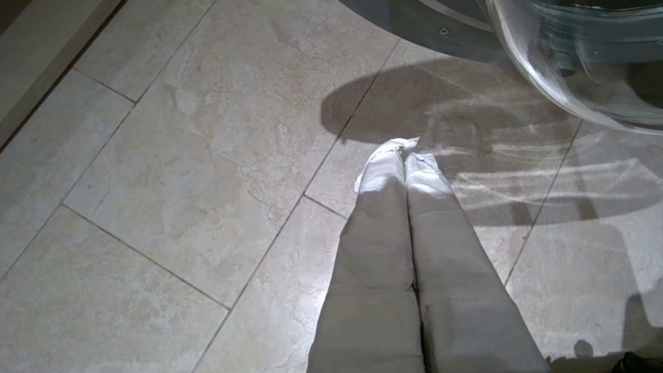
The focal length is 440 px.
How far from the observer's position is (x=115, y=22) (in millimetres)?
850

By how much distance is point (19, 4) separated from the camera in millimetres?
828

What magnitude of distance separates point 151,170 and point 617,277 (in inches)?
29.57

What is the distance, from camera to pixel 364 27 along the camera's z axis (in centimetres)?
79.4

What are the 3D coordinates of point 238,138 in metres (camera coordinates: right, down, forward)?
(-0.153, -0.079, 0.752)

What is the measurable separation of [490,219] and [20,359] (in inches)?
29.33

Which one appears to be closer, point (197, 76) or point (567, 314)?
point (567, 314)

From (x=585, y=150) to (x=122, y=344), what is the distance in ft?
2.56

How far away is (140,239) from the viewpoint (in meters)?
0.72

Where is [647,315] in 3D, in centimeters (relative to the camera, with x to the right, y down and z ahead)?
(46.0, 18.7, 60.4)

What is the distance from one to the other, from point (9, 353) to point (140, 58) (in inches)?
20.44

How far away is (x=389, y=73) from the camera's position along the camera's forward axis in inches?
29.90

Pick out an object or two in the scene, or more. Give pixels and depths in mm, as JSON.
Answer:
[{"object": "floor", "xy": [150, 175], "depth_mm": 749}]

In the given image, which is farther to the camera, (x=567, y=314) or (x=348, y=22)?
(x=348, y=22)

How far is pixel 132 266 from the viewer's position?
0.71m

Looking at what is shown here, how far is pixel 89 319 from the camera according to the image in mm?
695

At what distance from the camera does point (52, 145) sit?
78.8cm
